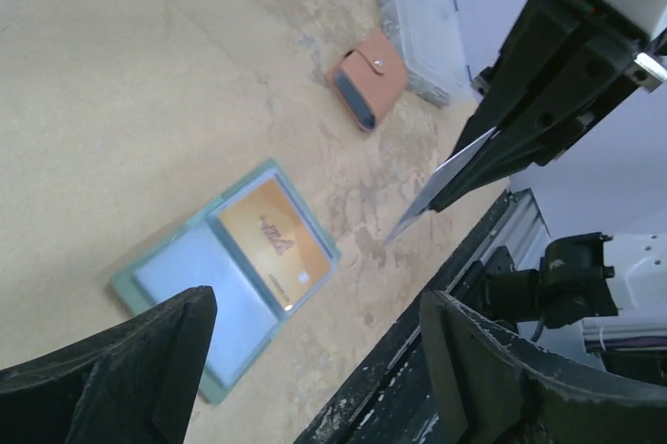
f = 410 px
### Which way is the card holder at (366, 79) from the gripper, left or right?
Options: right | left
right

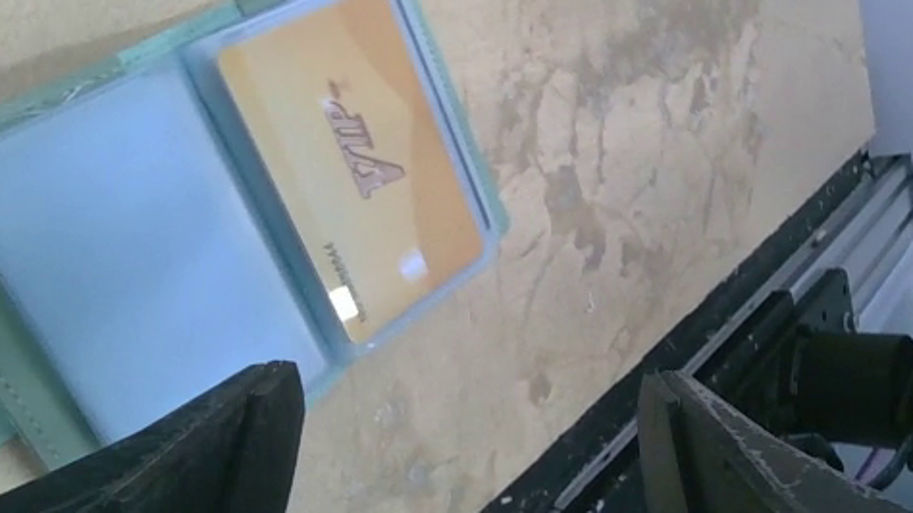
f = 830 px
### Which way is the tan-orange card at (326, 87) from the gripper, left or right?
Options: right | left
left

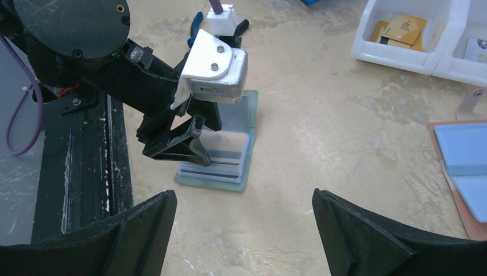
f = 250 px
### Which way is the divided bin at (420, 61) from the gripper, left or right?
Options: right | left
right

